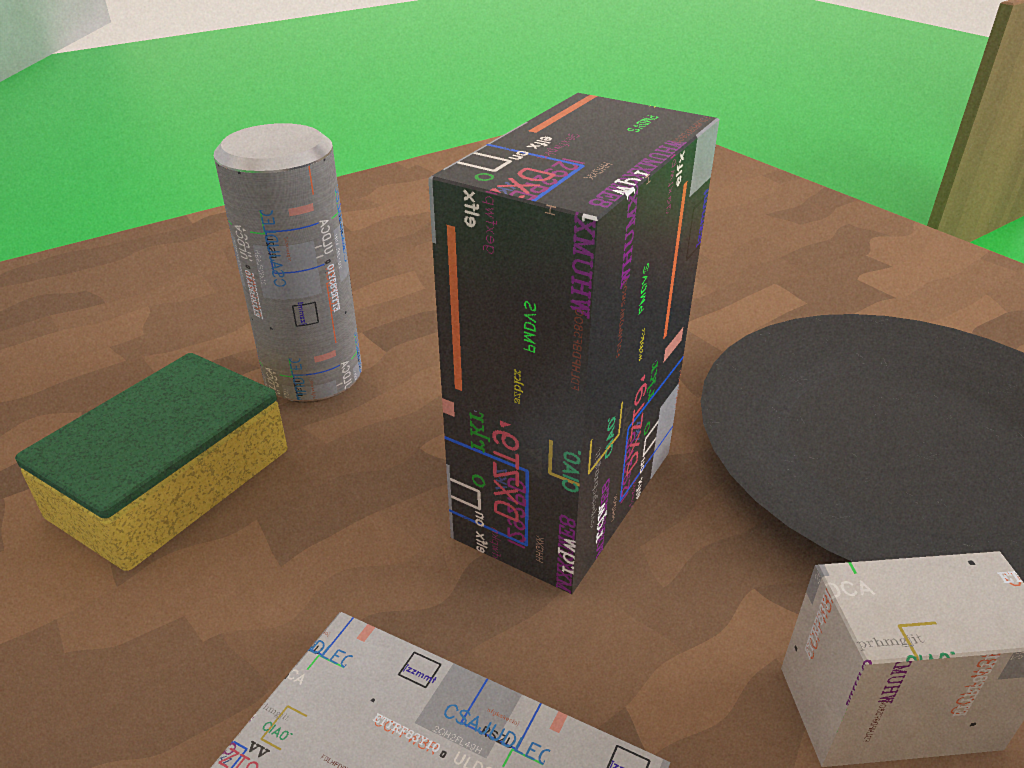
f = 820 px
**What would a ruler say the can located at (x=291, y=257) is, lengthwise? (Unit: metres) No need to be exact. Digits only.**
0.14

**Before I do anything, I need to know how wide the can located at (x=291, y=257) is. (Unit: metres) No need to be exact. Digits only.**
0.05

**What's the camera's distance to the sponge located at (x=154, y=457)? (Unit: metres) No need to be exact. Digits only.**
0.34

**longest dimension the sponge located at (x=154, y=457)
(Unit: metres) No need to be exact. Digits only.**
0.11

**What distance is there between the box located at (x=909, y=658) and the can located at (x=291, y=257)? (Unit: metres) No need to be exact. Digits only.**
0.29

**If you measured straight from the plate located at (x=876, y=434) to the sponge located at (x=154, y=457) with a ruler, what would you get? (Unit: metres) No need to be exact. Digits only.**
0.34

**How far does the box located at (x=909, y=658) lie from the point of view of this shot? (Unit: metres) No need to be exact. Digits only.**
0.24

